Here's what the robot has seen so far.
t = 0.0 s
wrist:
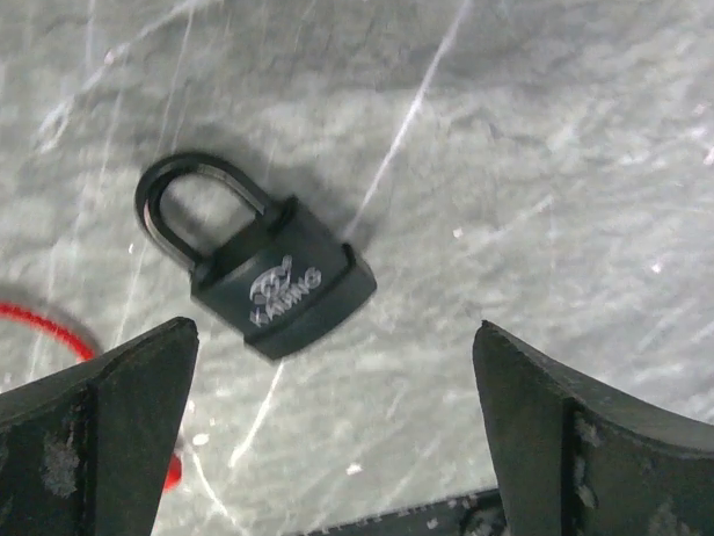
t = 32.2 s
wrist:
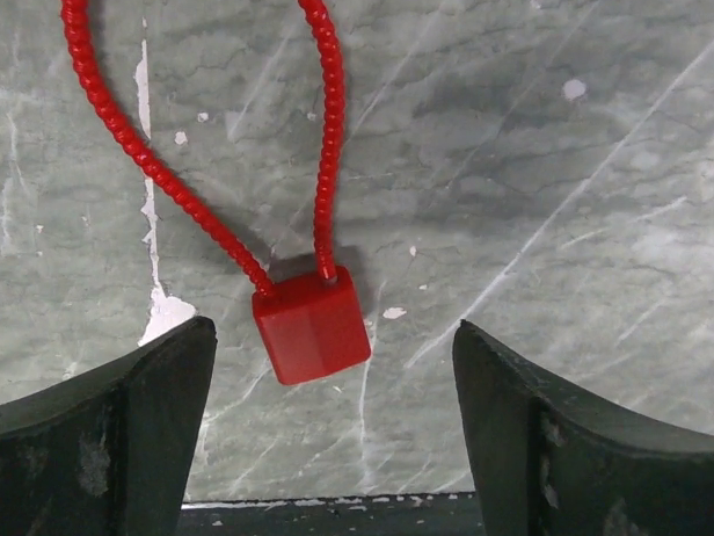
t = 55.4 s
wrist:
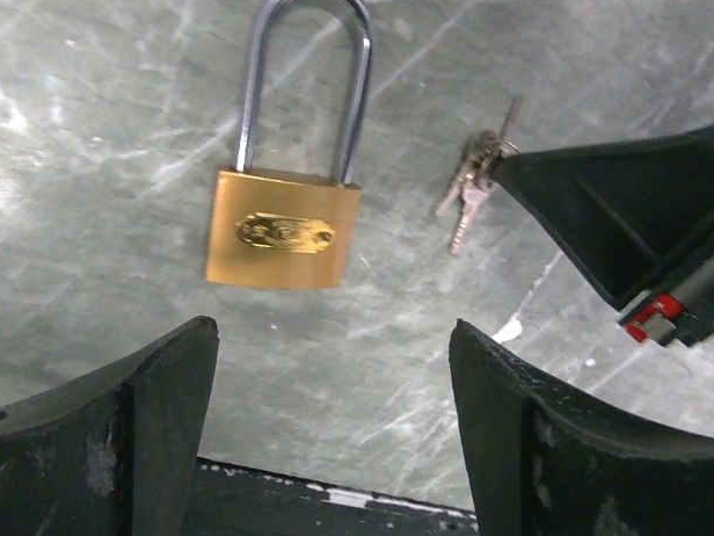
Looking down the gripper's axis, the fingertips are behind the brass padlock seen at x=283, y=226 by five centimetres.
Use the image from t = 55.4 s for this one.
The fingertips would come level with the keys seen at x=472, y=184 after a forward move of ten centimetres.
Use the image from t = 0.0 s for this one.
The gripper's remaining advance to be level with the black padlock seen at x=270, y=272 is three centimetres.
